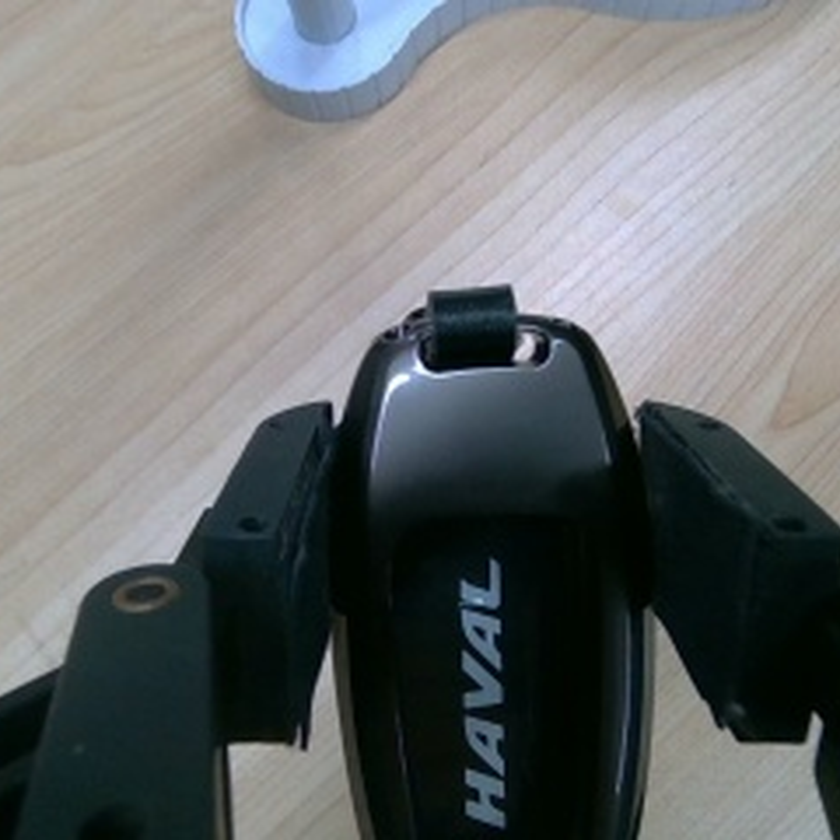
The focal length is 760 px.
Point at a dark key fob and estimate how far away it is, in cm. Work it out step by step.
Pixel: (488, 516)
Edge pixels: (334, 572), (642, 561)
Apparent span = sqrt((642 - 334)**2 + (572 - 561)**2) = 308 px
True span ~ 3.8 cm
Distance from the camera = focal length * true span / apparent span = 760 * 3.8 / 308 = 9.4 cm
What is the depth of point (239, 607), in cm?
7.4
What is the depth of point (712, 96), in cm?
24.0
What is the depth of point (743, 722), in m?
0.077
